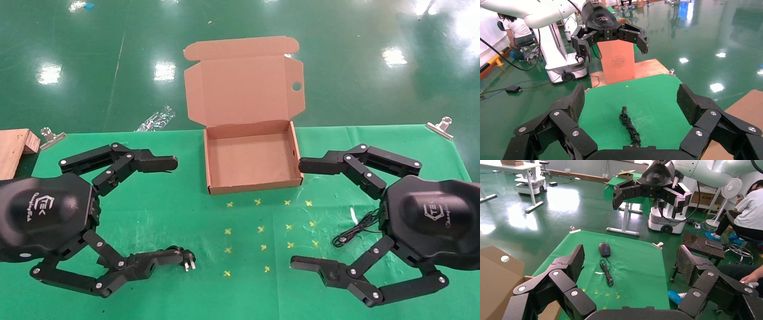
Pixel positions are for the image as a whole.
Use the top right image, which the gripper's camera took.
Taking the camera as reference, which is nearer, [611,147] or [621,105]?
[611,147]

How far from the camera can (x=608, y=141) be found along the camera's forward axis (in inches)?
22.76

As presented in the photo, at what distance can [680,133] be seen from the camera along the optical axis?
587 mm

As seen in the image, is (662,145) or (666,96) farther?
(666,96)

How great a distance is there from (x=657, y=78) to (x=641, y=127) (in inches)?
16.26

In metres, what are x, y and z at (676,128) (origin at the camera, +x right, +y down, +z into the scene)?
(0.229, 0.196, 0.608)

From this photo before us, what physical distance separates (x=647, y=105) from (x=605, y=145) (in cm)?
28.9

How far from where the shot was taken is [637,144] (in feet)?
1.79

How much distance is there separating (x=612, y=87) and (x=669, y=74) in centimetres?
38.7

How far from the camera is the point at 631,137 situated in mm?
575

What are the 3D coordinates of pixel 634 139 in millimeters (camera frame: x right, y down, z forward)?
(47, 224, 558)

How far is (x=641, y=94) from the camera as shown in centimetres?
80.5

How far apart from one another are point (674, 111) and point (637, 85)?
27.8cm

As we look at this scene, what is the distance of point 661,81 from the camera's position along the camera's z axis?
0.90 metres

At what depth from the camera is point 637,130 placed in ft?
2.00

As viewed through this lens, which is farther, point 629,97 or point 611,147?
point 629,97

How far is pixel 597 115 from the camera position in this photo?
70.4 cm
